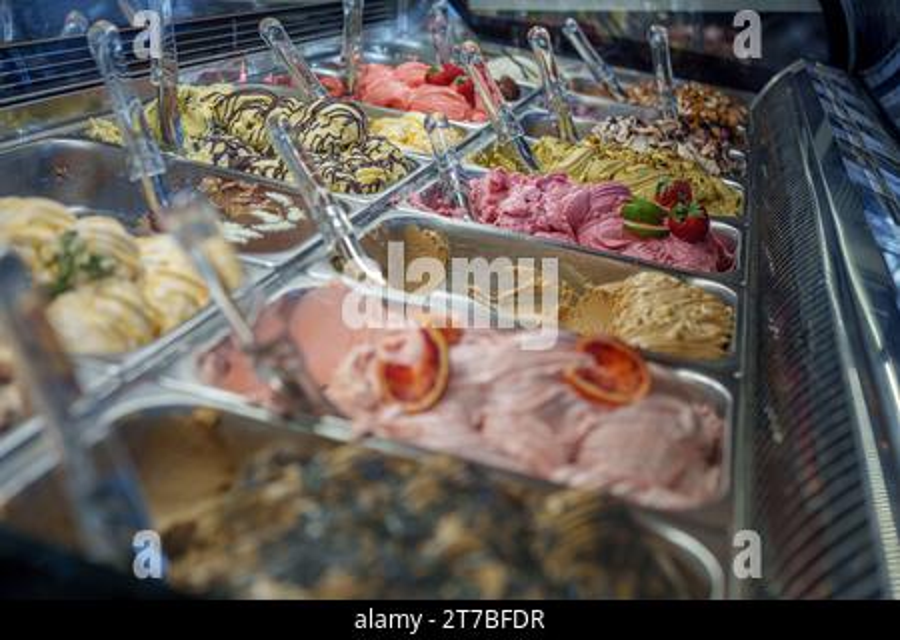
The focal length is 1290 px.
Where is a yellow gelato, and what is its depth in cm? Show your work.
Pixel: (621, 169)
Edges: (473, 157), (741, 197)
Apparent span = √((741 - 473)² + (197 - 157)²) = 271 px
Physical span ≈ 26.2 cm
Depth = focal length · physical span / apparent span = 1290 · 26.2 / 271 = 124.7 cm
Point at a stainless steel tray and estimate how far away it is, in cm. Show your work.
Pixel: (341, 431)
Edges: (173, 359), (729, 467)
Apparent span = √((729 - 173)² + (467 - 359)²) = 566 px
Physical span ≈ 33.3 cm
Depth = focal length · physical span / apparent span = 1290 · 33.3 / 566 = 75.9 cm
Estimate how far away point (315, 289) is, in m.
0.891
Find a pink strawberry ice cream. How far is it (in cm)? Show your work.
Pixel: (505, 407)
Edges: (225, 343), (721, 463)
Apparent span = √((721 - 225)² + (463 - 343)²) = 510 px
Physical span ≈ 29.8 cm
Depth = focal length · physical span / apparent span = 1290 · 29.8 / 510 = 75.4 cm
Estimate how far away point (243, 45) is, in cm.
141.2
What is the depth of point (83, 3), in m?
1.285
